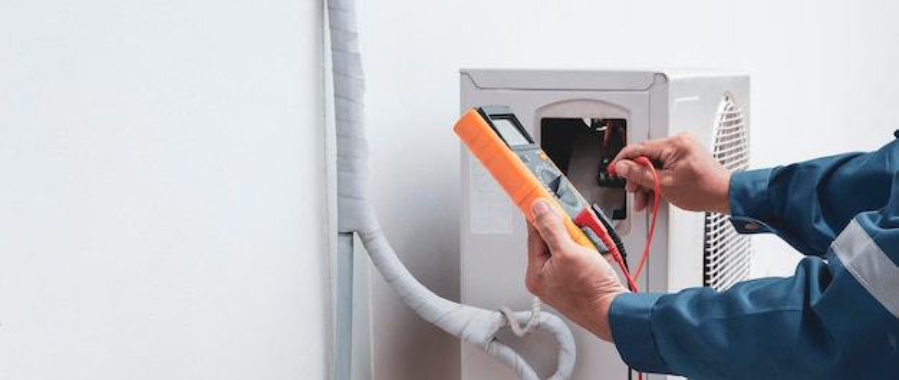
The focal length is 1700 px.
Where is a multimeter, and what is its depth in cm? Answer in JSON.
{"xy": [532, 174], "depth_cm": 149.4}
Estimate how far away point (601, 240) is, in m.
1.48
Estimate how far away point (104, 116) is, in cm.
134.0
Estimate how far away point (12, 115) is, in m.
1.25
